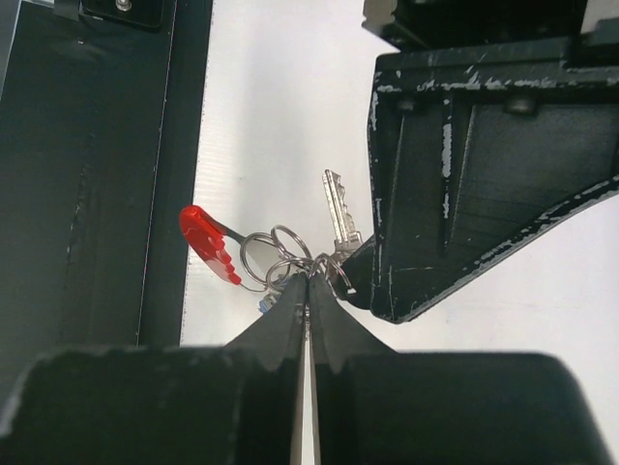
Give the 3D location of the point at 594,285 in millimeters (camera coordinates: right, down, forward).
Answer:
(420, 71, 553)

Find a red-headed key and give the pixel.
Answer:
(207, 242)

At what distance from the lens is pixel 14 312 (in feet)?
0.968

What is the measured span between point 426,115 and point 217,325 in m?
0.296

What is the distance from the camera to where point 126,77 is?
0.358 meters

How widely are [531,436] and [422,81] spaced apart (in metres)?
0.092

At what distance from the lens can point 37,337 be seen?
0.975ft

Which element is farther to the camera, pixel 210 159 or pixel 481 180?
pixel 210 159

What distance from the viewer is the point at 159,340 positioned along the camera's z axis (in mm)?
332

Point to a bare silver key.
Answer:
[338,212]

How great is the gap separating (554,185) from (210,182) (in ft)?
1.073

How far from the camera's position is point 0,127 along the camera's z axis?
1.028 ft

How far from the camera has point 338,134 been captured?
0.435 meters

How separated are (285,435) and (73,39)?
16.40 inches

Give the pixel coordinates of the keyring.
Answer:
(287, 254)

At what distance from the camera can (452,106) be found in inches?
3.91

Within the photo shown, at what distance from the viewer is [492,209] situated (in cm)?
10.4

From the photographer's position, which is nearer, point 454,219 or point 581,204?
point 581,204

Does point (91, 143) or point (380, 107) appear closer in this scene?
point (380, 107)

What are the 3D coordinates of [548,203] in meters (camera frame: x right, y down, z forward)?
(0.060, -0.008, 0.094)
